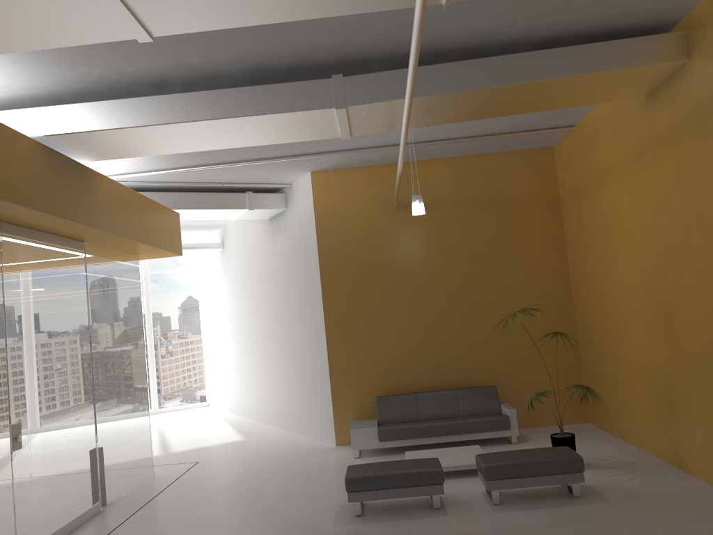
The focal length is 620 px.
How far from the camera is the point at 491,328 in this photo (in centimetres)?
998

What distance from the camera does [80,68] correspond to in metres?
5.61

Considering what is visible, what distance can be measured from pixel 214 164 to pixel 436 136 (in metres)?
3.33

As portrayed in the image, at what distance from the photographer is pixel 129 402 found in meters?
8.55

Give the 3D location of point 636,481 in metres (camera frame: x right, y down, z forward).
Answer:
(2.98, 2.27, 6.57)

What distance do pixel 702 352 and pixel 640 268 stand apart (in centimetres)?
147

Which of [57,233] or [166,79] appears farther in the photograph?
[57,233]

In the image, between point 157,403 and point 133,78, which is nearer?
point 133,78

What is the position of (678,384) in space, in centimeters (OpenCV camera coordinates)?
(347, 126, 665)

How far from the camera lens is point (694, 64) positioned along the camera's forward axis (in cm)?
570

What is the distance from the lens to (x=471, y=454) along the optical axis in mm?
7840

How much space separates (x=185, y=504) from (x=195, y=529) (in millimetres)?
1088

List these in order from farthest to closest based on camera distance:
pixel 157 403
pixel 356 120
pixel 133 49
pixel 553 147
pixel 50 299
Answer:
pixel 157 403, pixel 553 147, pixel 50 299, pixel 356 120, pixel 133 49

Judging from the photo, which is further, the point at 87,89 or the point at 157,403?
the point at 157,403

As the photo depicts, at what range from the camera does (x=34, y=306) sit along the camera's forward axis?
6.47 meters

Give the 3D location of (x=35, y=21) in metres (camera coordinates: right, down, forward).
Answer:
(-2.07, -1.58, 3.98)

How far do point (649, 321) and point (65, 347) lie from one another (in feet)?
22.1

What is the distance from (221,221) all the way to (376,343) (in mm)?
5765

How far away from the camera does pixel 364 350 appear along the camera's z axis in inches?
395

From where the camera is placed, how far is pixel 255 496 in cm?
744

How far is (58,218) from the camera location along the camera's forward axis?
6156 millimetres

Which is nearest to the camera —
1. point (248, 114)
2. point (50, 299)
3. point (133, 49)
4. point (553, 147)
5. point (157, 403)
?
point (133, 49)

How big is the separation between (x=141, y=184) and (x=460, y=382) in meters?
6.01
